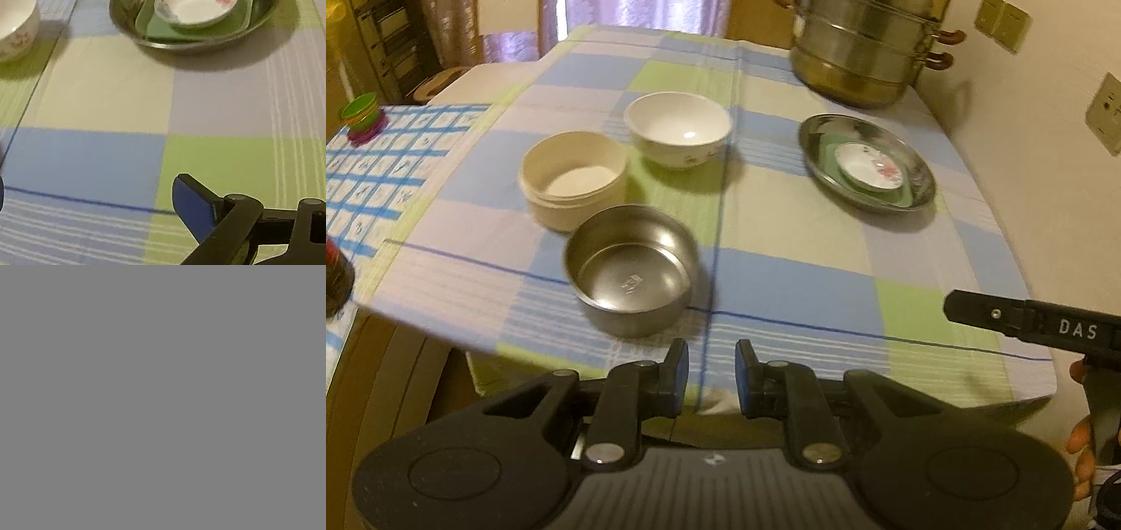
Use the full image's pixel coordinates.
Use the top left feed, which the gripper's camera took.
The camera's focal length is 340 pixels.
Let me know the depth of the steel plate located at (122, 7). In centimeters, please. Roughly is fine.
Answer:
It's about 42cm away.
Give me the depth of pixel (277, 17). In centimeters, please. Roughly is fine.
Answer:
Looks like 38cm.
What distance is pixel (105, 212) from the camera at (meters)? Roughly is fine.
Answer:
Somewhere near 0.29m.
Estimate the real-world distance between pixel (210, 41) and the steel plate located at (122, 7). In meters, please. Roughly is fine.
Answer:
Estimated: 0.14m.
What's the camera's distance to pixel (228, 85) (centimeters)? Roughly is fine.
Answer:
Pixel (228, 85) sits about 34cm away.
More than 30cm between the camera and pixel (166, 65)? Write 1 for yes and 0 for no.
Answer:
1
